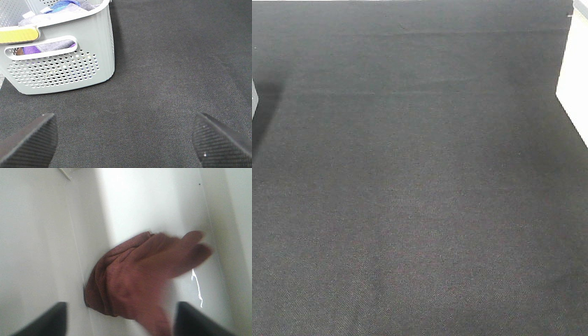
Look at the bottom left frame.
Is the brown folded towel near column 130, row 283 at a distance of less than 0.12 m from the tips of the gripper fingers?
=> no
